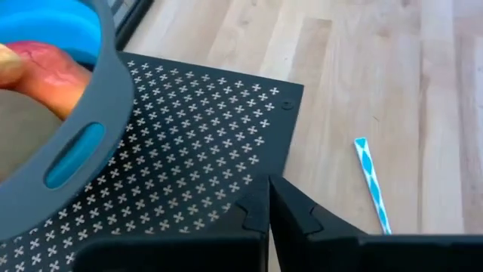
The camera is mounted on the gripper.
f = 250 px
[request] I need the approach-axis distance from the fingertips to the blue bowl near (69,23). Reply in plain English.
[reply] The approach depth from the fingertips to the blue bowl near (69,23) is about 117 mm.
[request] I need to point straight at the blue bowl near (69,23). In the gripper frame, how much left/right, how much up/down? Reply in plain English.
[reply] In the end effector's frame, pointing the fingers straight at the blue bowl near (69,23) calls for a shift of 150 mm to the left and 76 mm up.
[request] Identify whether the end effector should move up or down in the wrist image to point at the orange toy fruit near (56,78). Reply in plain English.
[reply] The gripper, to aim squarely at the orange toy fruit near (56,78), must move in the image up.
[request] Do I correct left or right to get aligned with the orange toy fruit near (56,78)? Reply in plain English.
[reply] To center on the orange toy fruit near (56,78), the arm must translate left.
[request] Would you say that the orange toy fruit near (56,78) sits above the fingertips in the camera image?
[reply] Yes.
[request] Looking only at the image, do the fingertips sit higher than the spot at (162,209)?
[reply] Yes.
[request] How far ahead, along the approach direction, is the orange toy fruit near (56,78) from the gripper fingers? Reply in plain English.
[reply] Moving straight along its axis, the tool tip reaches the level of the orange toy fruit near (56,78) after 70 mm.
